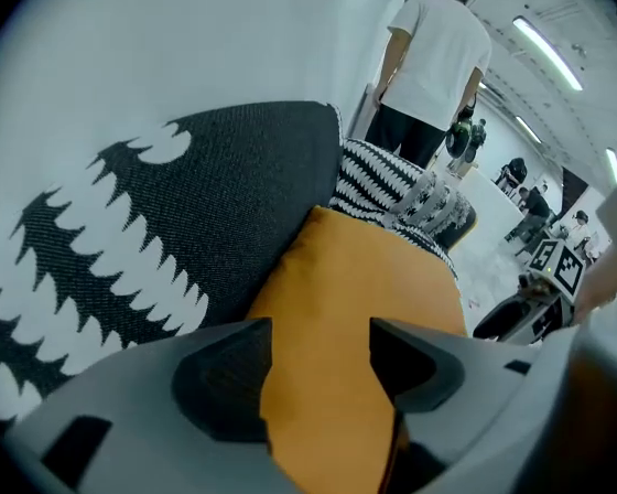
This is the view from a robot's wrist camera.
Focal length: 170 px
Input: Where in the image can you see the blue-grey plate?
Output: Not in the image.
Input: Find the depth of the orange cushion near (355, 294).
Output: 20.6 cm.
